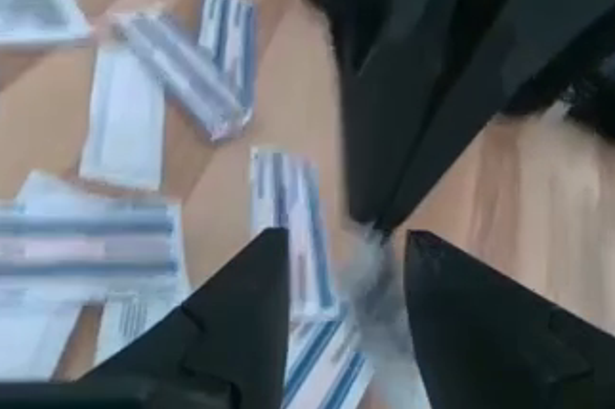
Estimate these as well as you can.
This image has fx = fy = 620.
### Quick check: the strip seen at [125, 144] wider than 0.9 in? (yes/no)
Yes.

